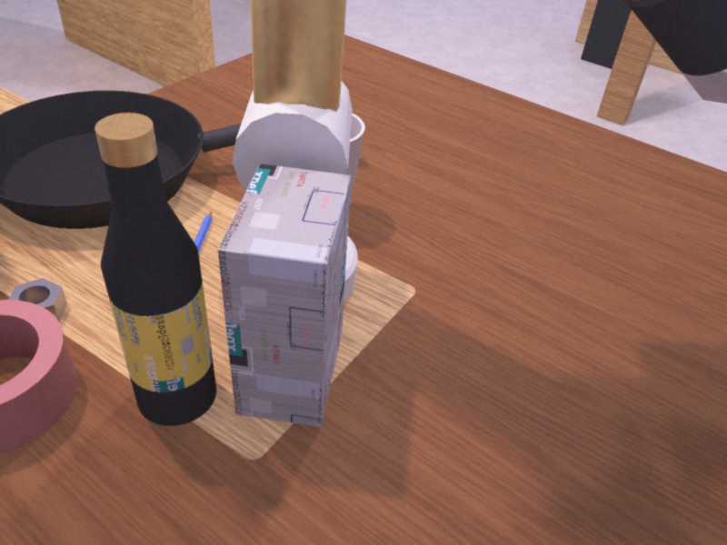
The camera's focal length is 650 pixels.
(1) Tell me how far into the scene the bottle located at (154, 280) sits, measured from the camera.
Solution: 38.9 centimetres
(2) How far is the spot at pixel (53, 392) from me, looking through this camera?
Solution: 46.3 centimetres
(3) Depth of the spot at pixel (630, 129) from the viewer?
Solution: 226.7 centimetres
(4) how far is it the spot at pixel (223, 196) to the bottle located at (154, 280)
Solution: 32.9 centimetres
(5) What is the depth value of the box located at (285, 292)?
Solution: 40.0 centimetres
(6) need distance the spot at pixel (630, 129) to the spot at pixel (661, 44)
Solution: 199.8 centimetres
